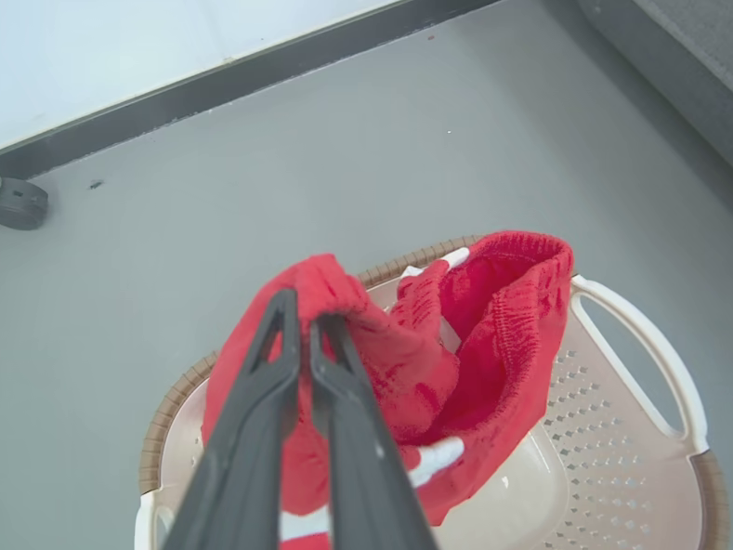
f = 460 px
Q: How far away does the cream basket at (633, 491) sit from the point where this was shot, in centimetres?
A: 30.8cm.
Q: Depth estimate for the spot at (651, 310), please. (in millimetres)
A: 485mm.
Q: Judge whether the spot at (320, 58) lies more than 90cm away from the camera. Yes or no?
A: No.
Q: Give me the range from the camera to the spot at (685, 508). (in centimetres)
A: 27.2cm.
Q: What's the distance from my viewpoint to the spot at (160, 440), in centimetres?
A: 26.6cm.
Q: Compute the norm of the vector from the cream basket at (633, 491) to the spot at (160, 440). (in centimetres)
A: 30.6cm.
